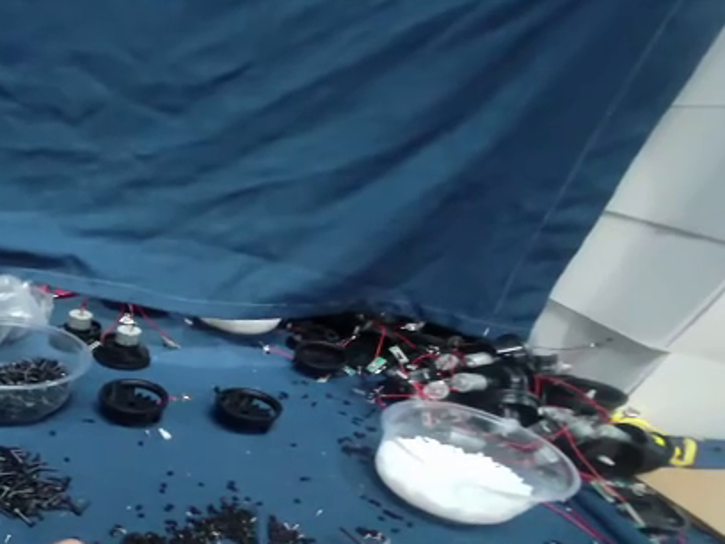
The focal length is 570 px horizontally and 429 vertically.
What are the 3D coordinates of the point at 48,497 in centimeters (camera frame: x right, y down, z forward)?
(-18.7, 18.6, 29.7)

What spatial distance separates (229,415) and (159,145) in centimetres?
34.1

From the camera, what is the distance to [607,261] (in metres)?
0.741

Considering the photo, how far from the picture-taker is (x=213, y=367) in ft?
1.887

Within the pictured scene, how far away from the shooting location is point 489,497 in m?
0.440

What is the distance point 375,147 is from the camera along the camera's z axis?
2.082 feet

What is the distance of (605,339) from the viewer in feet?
2.370

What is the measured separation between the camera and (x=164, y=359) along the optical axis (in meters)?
0.560

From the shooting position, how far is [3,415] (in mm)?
338

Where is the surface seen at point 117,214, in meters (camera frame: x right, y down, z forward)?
(-0.233, -0.083, 0.550)

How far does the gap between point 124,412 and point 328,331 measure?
0.332 m

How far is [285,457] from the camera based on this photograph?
44.5cm

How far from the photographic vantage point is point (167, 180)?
561 millimetres

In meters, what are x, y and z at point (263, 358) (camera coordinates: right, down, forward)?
(-0.101, 0.123, 0.633)
